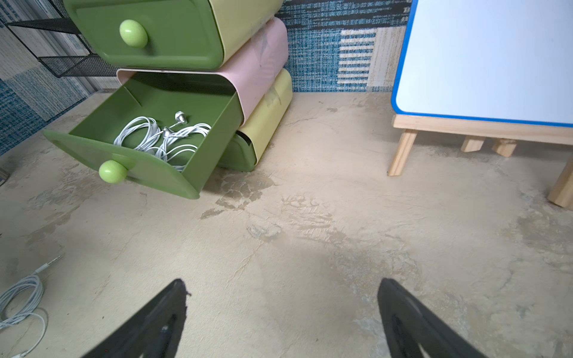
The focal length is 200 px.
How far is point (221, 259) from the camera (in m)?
0.252
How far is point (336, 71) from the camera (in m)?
0.479
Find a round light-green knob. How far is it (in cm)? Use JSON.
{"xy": [132, 31], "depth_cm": 21.3}
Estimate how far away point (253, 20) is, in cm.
25.0
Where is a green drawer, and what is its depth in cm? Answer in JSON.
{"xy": [154, 95], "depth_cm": 34.3}
